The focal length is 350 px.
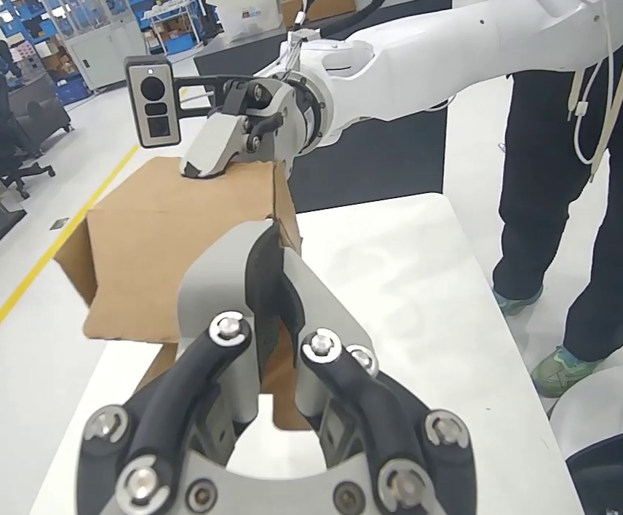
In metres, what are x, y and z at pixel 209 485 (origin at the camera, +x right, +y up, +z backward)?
(-0.018, -0.041, -0.061)

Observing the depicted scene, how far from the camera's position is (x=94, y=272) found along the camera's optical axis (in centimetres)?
13.5

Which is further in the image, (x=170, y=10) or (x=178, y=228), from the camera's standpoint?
(x=170, y=10)

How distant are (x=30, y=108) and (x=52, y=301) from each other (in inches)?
115.82

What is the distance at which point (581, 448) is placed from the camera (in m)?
0.650

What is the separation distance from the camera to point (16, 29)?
4729mm

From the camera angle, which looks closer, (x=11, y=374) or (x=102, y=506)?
(x=102, y=506)

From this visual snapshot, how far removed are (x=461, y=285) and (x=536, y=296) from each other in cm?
88.4

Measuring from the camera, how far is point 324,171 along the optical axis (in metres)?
1.225

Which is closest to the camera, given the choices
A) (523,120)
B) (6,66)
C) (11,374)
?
(523,120)

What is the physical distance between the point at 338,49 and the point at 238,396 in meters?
0.337

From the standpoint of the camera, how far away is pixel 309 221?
2.206ft

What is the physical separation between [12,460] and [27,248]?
1557 millimetres

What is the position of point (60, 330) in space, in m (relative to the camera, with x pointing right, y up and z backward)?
(-1.195, -0.350, -1.526)

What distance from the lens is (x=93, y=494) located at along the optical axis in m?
0.059

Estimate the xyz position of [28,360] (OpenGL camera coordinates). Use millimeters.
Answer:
(-1280, -469, -1421)

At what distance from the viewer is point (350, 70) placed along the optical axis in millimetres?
337

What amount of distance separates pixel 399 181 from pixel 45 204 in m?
2.795

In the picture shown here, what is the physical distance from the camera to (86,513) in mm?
57

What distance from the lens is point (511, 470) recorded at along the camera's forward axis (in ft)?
1.119

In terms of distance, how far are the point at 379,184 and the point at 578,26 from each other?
36.31 inches

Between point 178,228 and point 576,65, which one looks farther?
point 576,65

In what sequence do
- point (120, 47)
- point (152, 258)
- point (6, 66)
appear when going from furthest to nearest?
point (120, 47), point (6, 66), point (152, 258)
